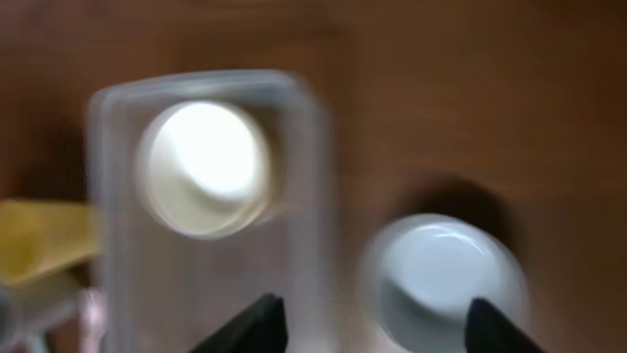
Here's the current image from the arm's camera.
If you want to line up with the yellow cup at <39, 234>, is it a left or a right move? left
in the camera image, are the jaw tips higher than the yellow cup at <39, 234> no
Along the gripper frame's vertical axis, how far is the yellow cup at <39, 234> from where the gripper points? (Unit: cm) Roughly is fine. 14 down
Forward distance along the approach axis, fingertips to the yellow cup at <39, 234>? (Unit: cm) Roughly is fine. 25
